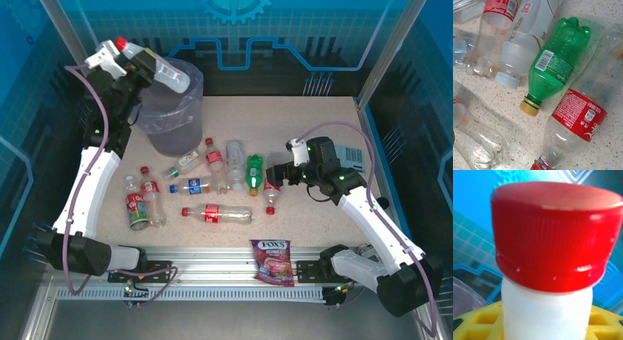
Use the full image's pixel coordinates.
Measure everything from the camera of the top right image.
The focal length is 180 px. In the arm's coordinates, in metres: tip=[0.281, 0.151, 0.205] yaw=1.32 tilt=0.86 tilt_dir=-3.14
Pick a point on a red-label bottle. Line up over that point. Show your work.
Red-label bottle: at (581, 114)
Spot straight below the gripper: (570, 131)
Error right in the image ≈ 0.015 m
Error up in the image ≈ 0.019 m
Image right, in the arm's axes = (cos(yaw), sin(yaw)) = (cos(1.32), sin(1.32)) = (0.248, 0.969)
Image up, in the arm's axes = (-sin(yaw), cos(yaw)) = (-0.969, 0.248)
Move = error right × image right + error up × image up = 0.015 × (0.248, 0.969) + 0.019 × (-0.969, 0.248) = (-0.015, 0.019) m
New position = tip + move = (0.281, 0.151) + (-0.015, 0.019) = (0.266, 0.170) m
Length of the move = √((-0.015)² + 0.019²) = 0.024 m
Lined up to begin with (within 0.02 m)? 0.024 ≥ 0.02, so no
